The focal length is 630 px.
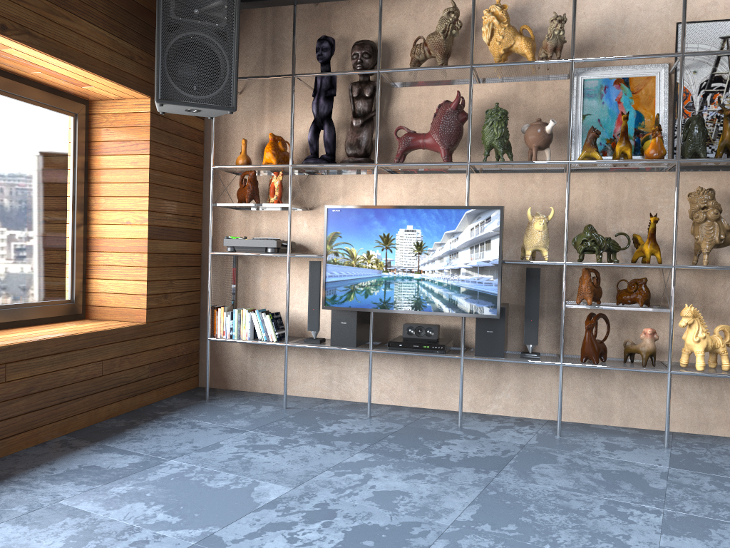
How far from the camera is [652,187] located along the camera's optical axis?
379cm

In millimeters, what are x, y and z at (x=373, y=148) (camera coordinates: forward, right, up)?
(4082, 53, 799)

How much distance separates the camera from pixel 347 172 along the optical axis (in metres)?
4.30

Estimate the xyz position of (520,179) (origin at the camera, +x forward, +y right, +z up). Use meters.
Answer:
(4.00, 0.99, 0.59)

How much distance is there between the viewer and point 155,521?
7.63ft

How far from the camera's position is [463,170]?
4.10m

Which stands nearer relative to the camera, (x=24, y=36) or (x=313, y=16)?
(x=24, y=36)

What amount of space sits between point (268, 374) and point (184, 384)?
1.95 ft

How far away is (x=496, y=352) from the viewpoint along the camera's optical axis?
12.2 feet

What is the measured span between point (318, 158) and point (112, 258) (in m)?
1.48

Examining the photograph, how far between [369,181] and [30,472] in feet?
8.51

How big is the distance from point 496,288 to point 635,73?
157cm

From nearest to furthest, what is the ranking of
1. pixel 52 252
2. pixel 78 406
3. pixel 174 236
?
pixel 78 406, pixel 52 252, pixel 174 236

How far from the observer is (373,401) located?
4295 mm

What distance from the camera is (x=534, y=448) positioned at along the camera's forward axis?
3.36m

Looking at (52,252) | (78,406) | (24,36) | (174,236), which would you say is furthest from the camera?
(174,236)

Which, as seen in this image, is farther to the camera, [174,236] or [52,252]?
[174,236]

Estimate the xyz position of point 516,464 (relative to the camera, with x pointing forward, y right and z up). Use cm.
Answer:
(308, 74, -94)

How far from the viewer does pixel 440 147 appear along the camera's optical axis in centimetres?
379

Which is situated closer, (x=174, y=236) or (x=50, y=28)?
(x=50, y=28)

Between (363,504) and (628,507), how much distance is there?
1.08 m

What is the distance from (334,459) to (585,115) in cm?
251

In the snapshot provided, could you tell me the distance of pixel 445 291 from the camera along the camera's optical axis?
12.0ft
